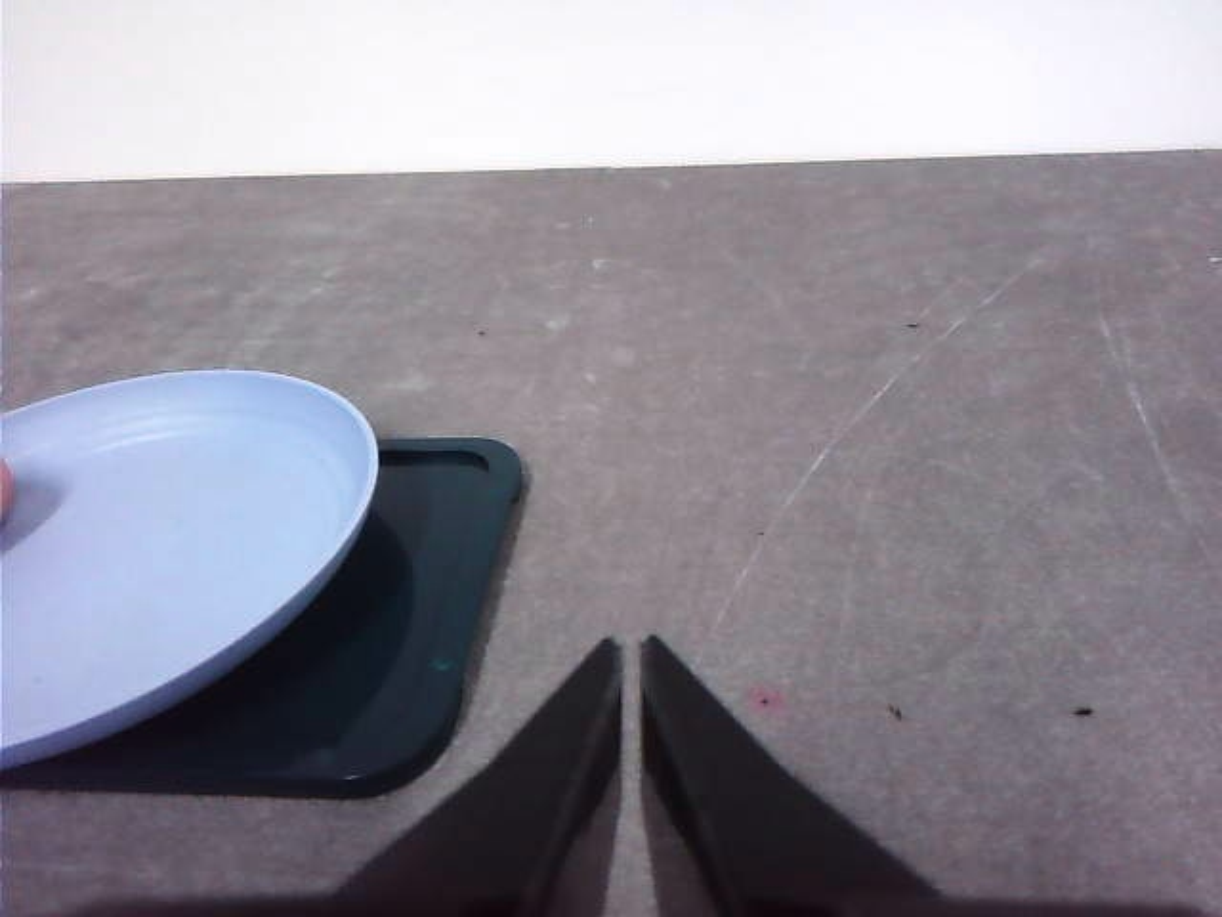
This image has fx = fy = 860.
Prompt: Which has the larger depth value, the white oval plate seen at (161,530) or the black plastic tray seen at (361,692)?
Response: The white oval plate

